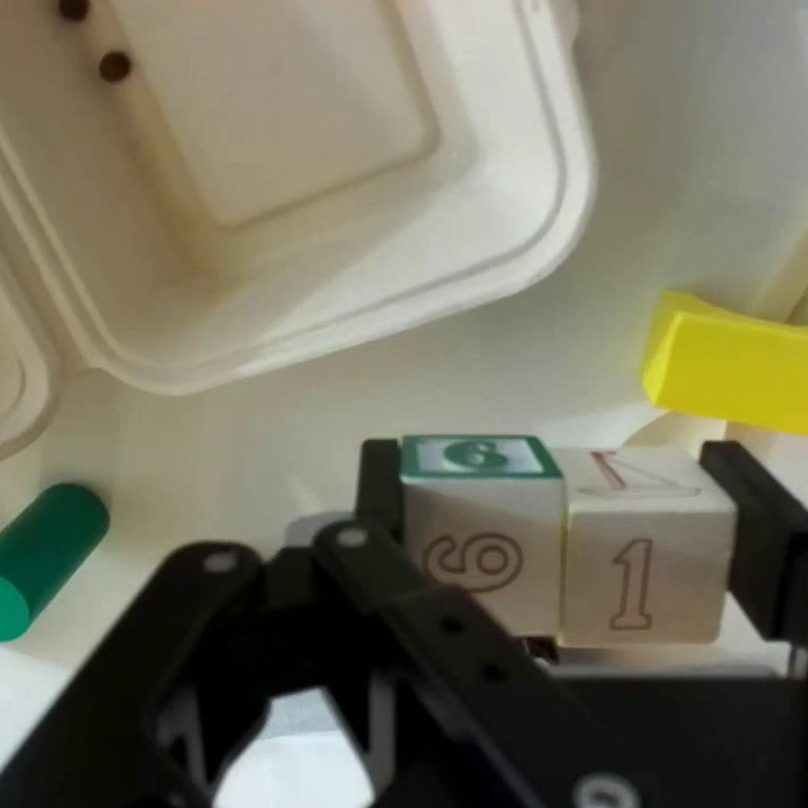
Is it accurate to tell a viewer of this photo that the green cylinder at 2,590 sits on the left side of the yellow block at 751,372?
Yes.
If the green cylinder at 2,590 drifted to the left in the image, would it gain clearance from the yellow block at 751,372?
Yes.
